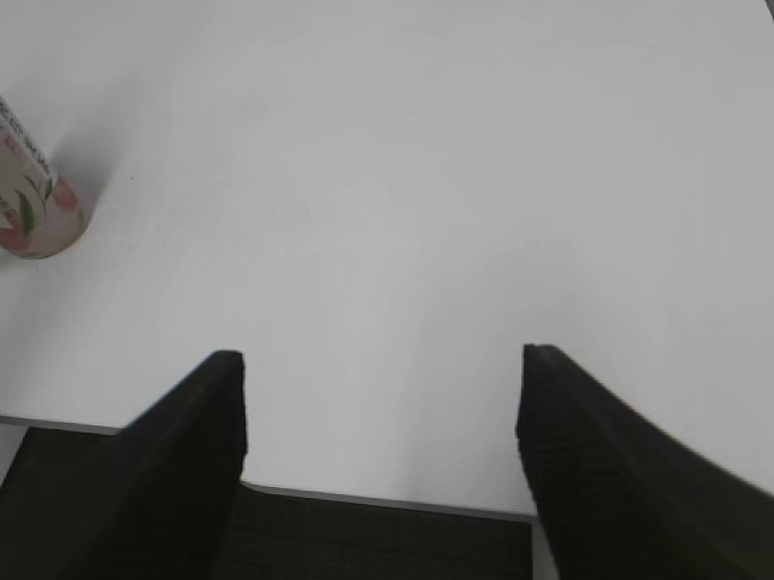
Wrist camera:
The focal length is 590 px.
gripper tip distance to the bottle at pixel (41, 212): 14.7 inches
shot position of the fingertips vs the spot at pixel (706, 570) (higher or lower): higher
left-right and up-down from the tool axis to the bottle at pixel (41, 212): 8.9 inches left / 2.4 inches down
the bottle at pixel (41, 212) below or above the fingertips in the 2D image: above
